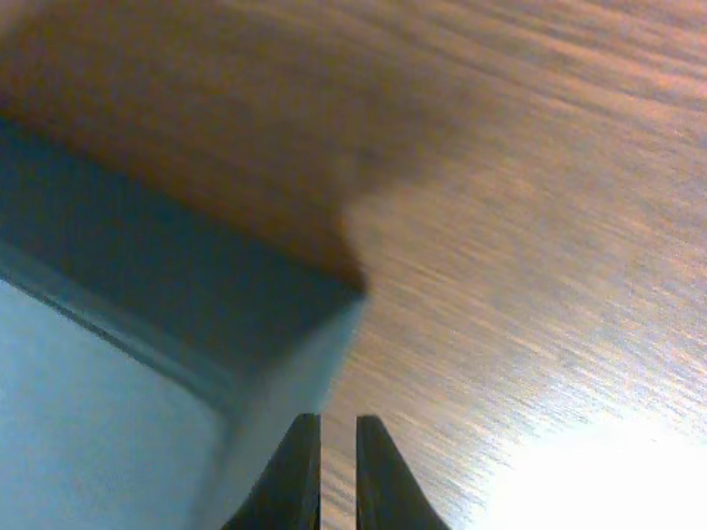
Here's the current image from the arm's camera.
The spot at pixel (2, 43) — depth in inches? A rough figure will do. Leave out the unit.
7
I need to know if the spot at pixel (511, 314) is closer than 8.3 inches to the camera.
Yes.
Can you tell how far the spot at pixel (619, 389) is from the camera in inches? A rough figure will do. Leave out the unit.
5
